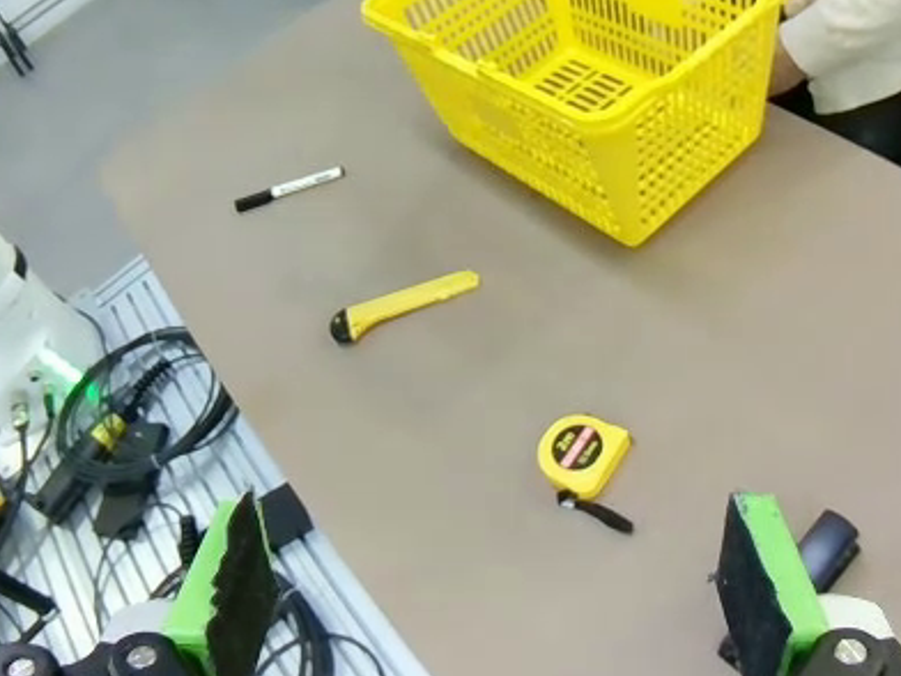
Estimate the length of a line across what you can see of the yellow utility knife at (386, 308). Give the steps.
Actual size ≈ 14.1 cm
Opposite edges: (331, 333), (470, 272)
Size in pixels = √((470 − 331)² + (333 − 272)²) = 152 px
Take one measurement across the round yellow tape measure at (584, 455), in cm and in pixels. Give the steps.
Actual size ≈ 7.2 cm
Opposite edges: (584, 415), (584, 509)
Size in pixels = 509 − 415 = 94 px
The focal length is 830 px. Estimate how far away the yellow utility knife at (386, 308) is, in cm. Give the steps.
Distance from the camera = focal length × actual size / size in pixels = 830 × 14.1 / 152 = 77.0 cm
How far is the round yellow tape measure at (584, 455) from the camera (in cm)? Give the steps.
Distance from the camera = focal length × actual size / size in pixels = 830 × 7.2 / 94 = 63.6 cm
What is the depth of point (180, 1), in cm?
367.8
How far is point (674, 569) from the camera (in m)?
0.545
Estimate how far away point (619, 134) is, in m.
0.603
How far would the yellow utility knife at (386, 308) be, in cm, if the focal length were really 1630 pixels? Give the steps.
Distance from the camera = focal length × actual size / size in pixels = 1630 × 14.1 / 152 = 151.2 cm
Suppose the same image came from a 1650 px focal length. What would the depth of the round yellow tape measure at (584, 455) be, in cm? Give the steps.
Distance from the camera = focal length × actual size / size in pixels = 1650 × 7.2 / 94 = 126.4 cm
